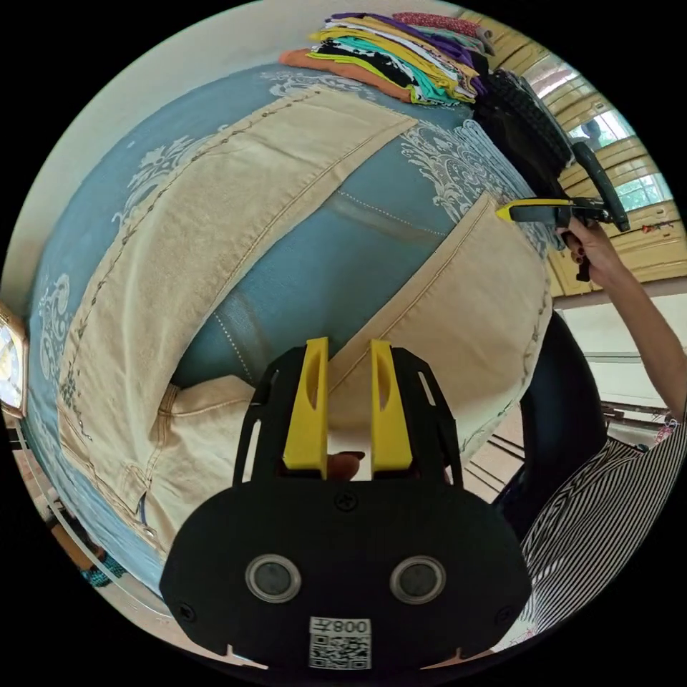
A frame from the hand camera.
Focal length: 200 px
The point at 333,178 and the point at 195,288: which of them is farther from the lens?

The farther one is the point at 333,178.

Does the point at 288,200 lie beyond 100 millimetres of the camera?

yep

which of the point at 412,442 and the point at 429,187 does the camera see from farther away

The point at 429,187, by depth.

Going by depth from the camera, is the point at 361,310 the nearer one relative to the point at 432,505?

nope

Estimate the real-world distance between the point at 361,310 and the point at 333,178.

Approximately 160 millimetres.

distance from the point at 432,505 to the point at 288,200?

Estimated: 251 millimetres.

